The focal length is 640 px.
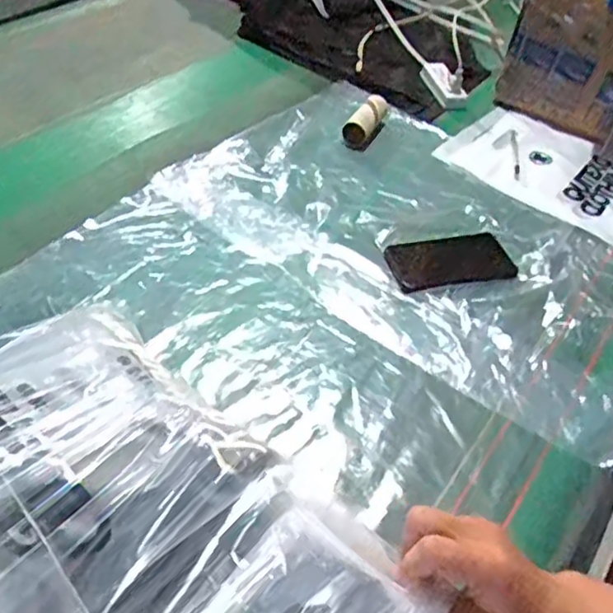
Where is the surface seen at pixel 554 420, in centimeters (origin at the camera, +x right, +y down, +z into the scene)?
(26.9, 12.4, 70.0)

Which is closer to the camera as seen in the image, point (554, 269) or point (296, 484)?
point (296, 484)

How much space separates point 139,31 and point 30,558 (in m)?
1.10

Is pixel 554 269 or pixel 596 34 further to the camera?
pixel 596 34

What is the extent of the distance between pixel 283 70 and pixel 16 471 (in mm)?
962

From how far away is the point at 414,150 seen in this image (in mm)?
1031

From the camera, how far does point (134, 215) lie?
868 mm

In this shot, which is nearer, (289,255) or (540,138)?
(289,255)

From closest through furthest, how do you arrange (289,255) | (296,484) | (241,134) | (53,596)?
(53,596), (296,484), (289,255), (241,134)

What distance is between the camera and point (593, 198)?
38.59 inches

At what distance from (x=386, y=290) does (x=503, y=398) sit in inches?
7.56

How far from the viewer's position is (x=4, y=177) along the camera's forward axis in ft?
2.99

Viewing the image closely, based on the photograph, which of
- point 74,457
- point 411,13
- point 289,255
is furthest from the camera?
point 411,13

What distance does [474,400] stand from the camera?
2.327 feet

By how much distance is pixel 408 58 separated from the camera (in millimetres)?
1199

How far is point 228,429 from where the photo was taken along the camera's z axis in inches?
17.36

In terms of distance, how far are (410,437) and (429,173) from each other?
485 millimetres

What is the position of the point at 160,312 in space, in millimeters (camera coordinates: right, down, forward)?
(-170, 7, 747)

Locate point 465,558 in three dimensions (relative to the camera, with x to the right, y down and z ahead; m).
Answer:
(0.097, 0.154, 0.395)

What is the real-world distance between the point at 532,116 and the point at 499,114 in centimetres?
5.8

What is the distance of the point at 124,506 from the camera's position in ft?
1.29

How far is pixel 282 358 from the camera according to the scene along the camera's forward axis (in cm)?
71.7

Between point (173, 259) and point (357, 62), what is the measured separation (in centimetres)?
63.0
